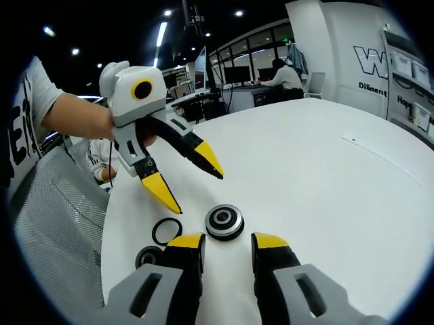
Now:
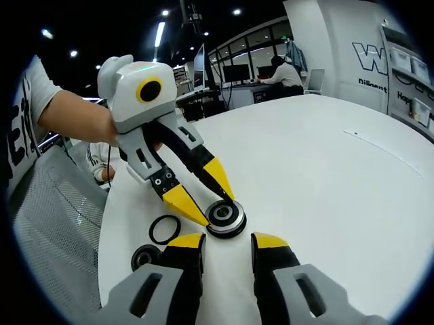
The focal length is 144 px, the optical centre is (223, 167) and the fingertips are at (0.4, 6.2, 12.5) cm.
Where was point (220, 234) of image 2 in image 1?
[220, 237]
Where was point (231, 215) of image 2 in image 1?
[230, 219]
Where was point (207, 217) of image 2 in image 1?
[207, 221]
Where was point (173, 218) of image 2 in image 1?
[175, 221]
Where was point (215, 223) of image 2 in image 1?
[215, 226]
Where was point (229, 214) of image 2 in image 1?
[228, 219]
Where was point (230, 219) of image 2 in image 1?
[229, 223]
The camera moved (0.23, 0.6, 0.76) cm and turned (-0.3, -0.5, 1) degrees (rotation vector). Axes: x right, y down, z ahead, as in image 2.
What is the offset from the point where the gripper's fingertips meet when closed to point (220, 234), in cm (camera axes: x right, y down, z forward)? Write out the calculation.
Match in image 1: (220, 237)
Lens distortion: small
Without the rotation = (220, 237) rotated by (0.3, 0.5, -1) degrees = (222, 236)
Disparity in x = 222 - 220 = 2 px, too small to triangulate
Estimated depth ~ 12.8 cm
Right of the camera ~ -0.3 cm
Down from the camera ~ 6.5 cm
Offset = (right, down, depth) - fingertips = (-0.3, 6.5, 12.8) - (0.4, 6.2, 12.5) = (-0.7, 0.3, 0.3) cm
Between the fingers? yes
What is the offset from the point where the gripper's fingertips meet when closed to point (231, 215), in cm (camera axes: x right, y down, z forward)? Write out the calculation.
Match in image 1: (230, 219)
Lens distortion: small
Without the rotation = (230, 219) rotated by (0.3, 0.5, -1) degrees = (232, 218)
Disparity in y = 218 - 215 = 3 px, too small to triangulate
Estimated depth ~ 13.4 cm
Right of the camera ~ 0.8 cm
Down from the camera ~ 4.7 cm
Offset = (right, down, depth) - fingertips = (0.8, 4.7, 13.4) - (0.4, 6.2, 12.5) = (0.4, -1.5, 0.9) cm
Between the fingers? maybe
